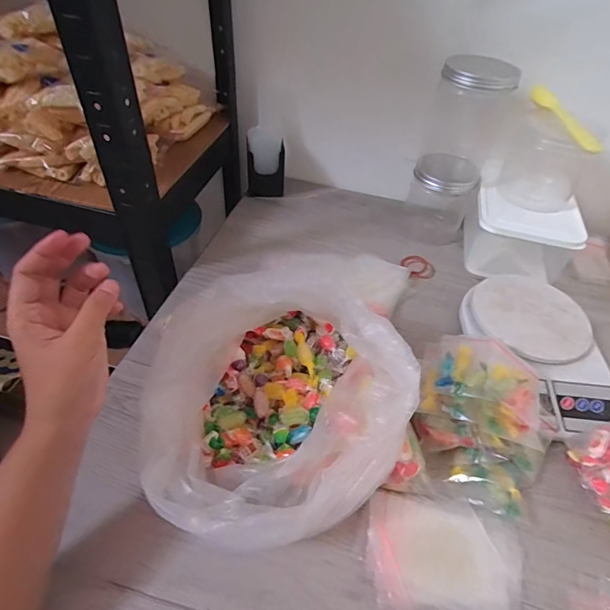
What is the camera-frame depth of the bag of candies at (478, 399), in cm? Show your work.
Opposite edges: (420, 393), (539, 393)
Real span across the view: about 11.1 cm
Span in pixels = 539 - 420 = 119 px
Focal length: about 420 px
Depth = focal length * real span / span in pixels = 420 * 11.1 / 119 = 39.2 cm
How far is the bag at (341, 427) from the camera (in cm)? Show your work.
Opposite edges: (281, 256), (281, 545)
Real span across the view: about 24.4 cm
Span in pixels = 545 - 256 = 289 px
Depth = focal length * real span / span in pixels = 420 * 24.4 / 289 = 35.5 cm
